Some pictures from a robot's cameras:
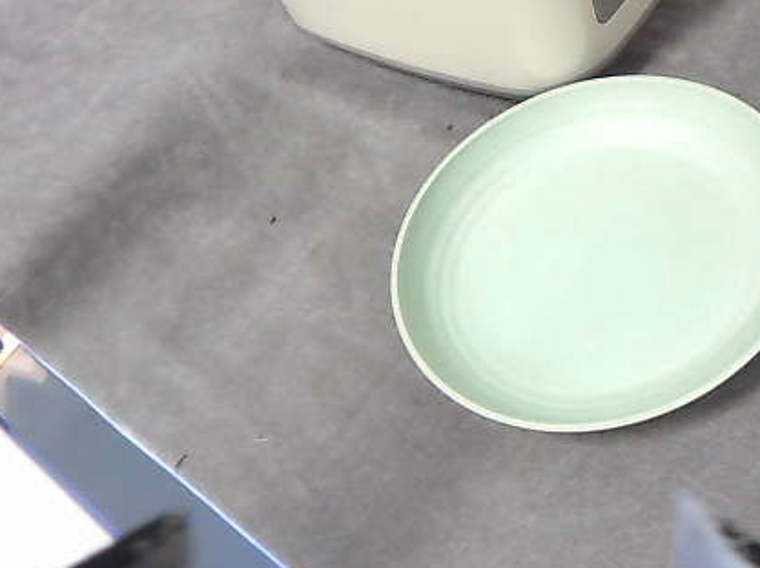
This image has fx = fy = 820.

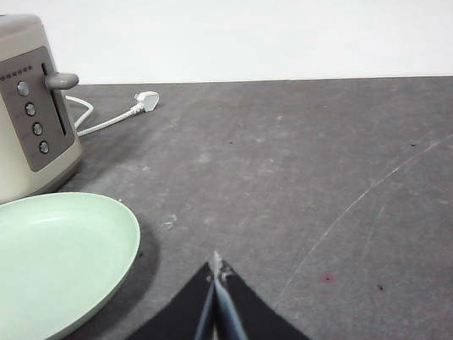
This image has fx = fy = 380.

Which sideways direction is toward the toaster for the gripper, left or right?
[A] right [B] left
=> B
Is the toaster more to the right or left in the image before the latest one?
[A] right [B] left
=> A
